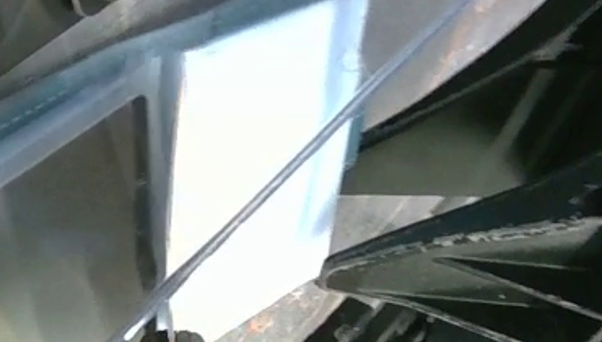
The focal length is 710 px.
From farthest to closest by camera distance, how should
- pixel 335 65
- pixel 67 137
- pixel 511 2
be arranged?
pixel 511 2, pixel 335 65, pixel 67 137

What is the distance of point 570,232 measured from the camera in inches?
7.71

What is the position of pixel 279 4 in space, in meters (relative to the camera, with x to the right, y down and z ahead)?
(-0.007, -0.043, 0.191)

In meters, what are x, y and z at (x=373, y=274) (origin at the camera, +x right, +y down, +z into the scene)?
(0.021, 0.031, 0.215)

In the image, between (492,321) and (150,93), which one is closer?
(150,93)

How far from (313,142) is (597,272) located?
0.09 m

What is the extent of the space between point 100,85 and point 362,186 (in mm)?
115

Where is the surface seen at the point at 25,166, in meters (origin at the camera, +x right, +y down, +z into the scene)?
(-0.055, -0.001, 0.134)

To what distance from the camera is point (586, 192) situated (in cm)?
18.1

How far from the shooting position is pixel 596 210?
0.588 feet

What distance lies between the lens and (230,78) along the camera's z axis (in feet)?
0.56

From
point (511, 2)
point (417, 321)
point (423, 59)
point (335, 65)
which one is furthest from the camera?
point (417, 321)

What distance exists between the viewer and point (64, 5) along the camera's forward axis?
11.8 cm

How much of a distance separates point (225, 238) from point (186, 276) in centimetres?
1.5

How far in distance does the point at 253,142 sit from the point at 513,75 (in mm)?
83

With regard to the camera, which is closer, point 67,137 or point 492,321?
point 67,137

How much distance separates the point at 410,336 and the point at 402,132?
220 mm

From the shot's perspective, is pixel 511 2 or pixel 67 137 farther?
pixel 511 2

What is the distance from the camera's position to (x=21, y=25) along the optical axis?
0.369ft

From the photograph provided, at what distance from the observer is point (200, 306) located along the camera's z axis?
0.21m

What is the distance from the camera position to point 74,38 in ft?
0.44

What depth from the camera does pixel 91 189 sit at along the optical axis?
15.5 centimetres

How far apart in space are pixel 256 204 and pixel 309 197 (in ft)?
0.08
